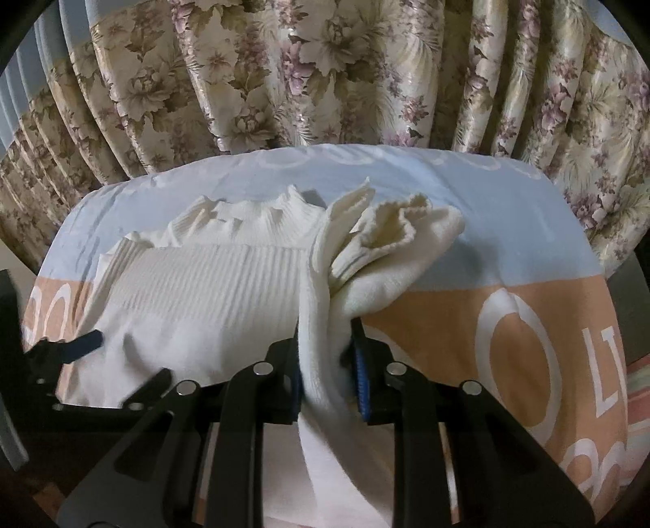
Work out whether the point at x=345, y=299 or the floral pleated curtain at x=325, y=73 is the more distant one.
The floral pleated curtain at x=325, y=73
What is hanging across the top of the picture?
It is a gathered curtain or drape with a floral pattern.
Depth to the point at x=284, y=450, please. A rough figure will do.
6 in
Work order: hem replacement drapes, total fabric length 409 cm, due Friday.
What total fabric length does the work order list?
The work order lists a total fabric length of 409 cm.
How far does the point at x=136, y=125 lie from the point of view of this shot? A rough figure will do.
16 in
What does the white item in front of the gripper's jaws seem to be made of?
Ribbed knit fabric
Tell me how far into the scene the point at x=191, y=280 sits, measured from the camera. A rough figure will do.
9 in
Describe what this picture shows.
A black gripper reaches toward a crumpled white knit garment lying on a blue and orange surface with white lettering, with floral fabric hanging behind it.
